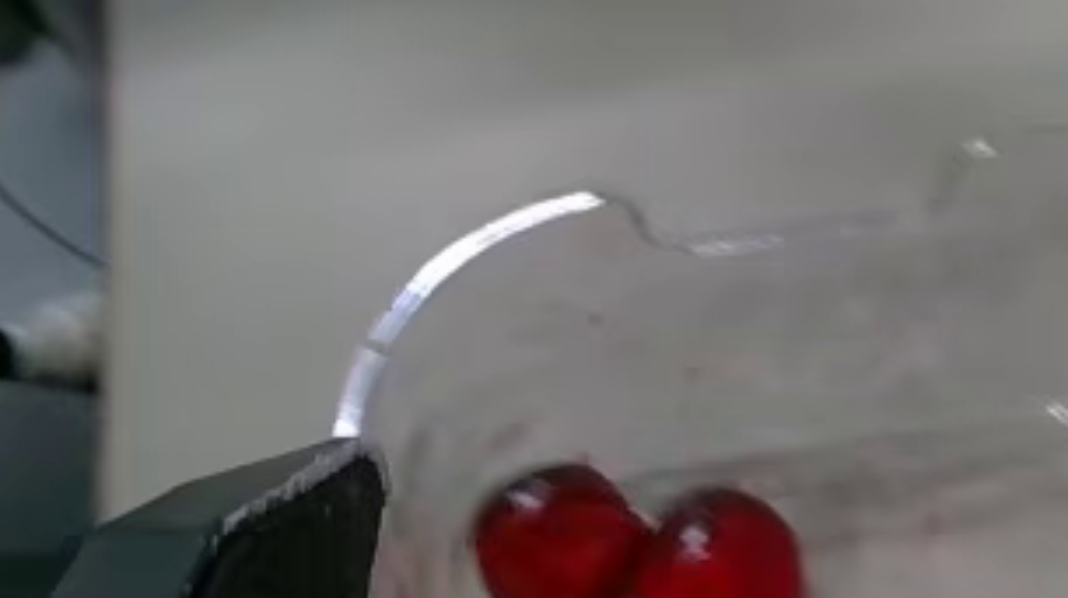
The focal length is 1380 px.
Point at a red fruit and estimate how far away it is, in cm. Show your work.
Pixel: (716, 585)
Endpoints: (639, 573), (800, 573)
Size in pixels = 800 - 639 = 161 px
True size ≈ 2.9 cm
Distance = focal length * true size / size in pixels = 1380 * 2.9 / 161 = 24.9 cm
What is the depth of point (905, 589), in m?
0.265
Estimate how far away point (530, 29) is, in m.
0.348
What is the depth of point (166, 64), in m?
0.358
